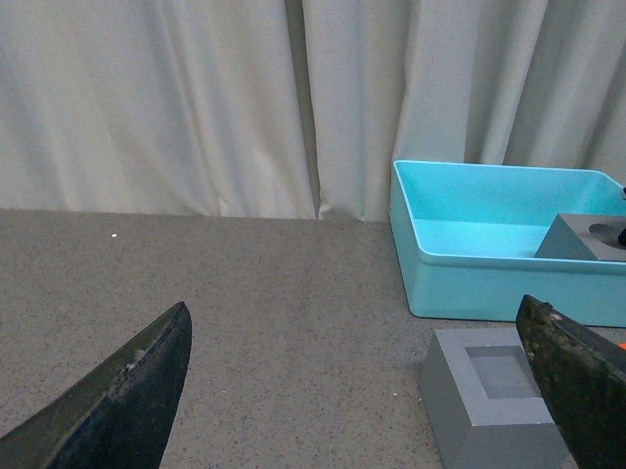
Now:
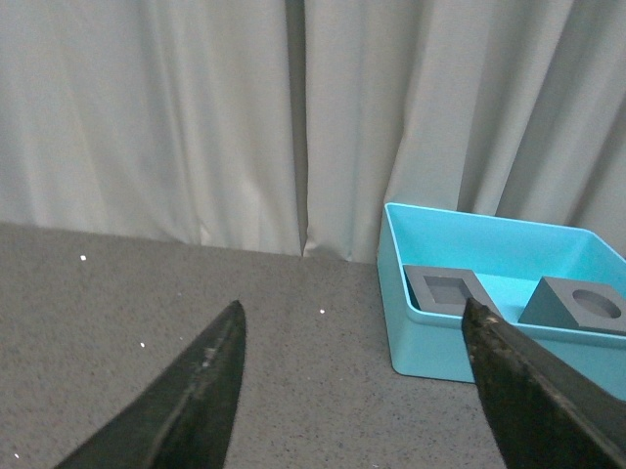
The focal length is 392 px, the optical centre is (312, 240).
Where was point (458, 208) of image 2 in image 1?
[465, 160]
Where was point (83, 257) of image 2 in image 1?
[114, 234]
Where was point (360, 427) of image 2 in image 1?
[380, 363]
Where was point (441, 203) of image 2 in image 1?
[448, 157]
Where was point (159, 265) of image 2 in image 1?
[184, 237]
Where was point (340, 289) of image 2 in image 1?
[356, 247]
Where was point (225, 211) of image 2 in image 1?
[241, 182]
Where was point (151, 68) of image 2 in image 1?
[159, 49]
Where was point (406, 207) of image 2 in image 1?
[414, 163]
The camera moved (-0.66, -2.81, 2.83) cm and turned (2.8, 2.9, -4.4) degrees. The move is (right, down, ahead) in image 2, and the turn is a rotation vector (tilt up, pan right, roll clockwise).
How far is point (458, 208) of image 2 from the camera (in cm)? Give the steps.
Same point in image 1: (465, 160)
Lens distortion: small
Corrected for the turn = (465, 160) rotated by (-2.8, -2.9, 4.4) degrees = (446, 192)
Disparity in y = 192 - 208 = -16 px
Pixels from centre = 192 - 240 = -48 px
Depth = (focal length · move down - pixels from centre · move ahead) / disparity = (392 · (-2.81) - (-48) · 2.83) / (-16) = (-1101.52 - (-135.84)) / (-16) = -965.68 / (-16) = 60.4 cm
